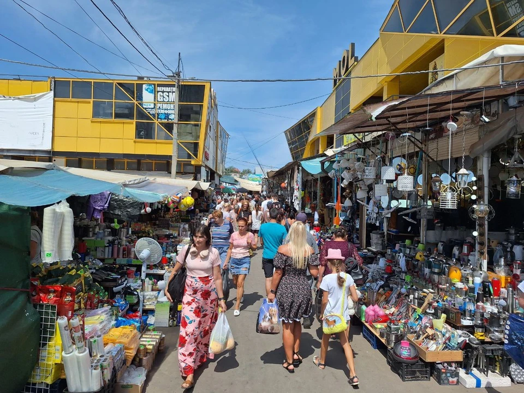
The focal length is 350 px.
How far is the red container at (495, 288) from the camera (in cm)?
451.6
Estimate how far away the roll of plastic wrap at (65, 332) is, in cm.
304.1
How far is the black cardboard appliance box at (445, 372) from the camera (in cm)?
379.3
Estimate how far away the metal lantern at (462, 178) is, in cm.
457.4
